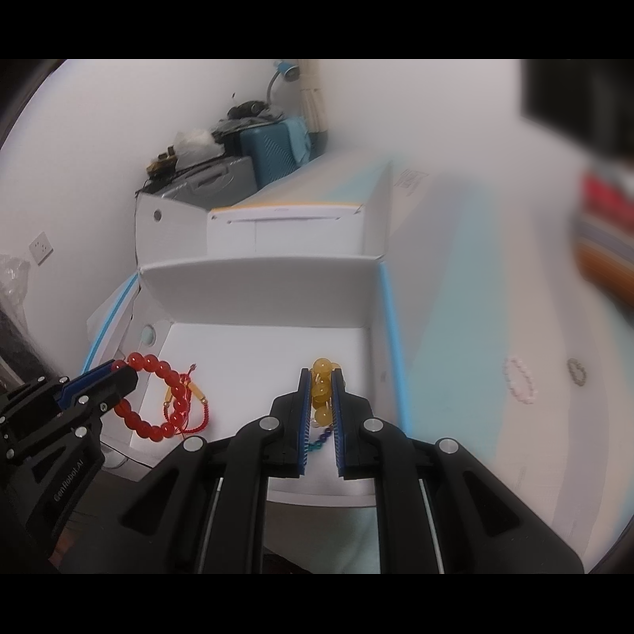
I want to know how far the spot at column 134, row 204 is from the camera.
67.0 centimetres
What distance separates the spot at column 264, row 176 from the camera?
90.1 centimetres
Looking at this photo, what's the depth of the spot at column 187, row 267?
27.4 centimetres
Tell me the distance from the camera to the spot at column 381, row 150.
100.0 centimetres
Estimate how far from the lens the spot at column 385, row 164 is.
90.9 centimetres
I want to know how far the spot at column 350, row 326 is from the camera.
34.2 centimetres
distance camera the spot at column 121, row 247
69.4 centimetres
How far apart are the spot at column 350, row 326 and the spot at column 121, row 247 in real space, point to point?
95.8 centimetres
